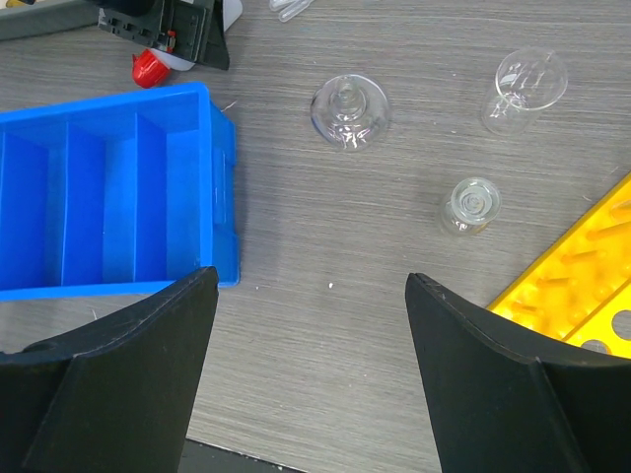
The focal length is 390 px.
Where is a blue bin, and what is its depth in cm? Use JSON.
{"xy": [116, 197], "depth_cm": 45.8}
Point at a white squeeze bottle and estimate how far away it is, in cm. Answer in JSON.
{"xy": [154, 64], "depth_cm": 43.6}
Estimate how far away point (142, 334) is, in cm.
8.7
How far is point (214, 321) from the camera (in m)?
0.42
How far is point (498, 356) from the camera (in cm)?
7.5
